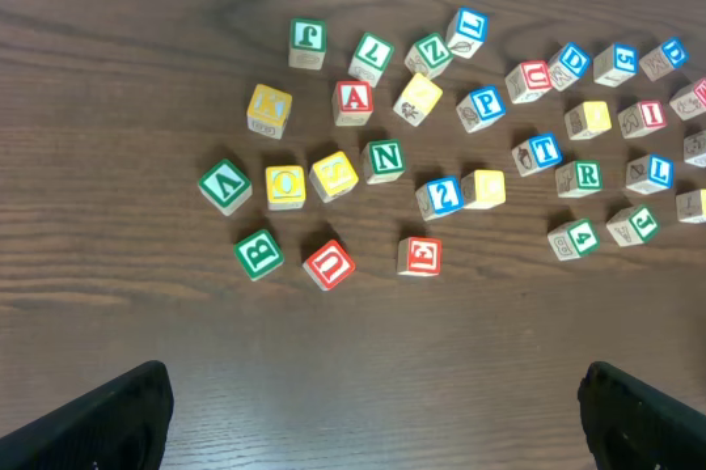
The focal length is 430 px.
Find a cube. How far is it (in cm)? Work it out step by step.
Position in the image: (225, 185)
Opposite edges: (210, 171), (241, 202)
Apparent span = √((241 - 210)² + (202 - 171)²) = 44 px
True span ≈ 3.4 cm
Distance from the camera = focal length · true span / apparent span = 430 · 3.4 / 44 = 33.2 cm
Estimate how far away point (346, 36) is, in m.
0.412
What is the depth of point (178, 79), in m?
0.367
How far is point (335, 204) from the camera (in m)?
0.383
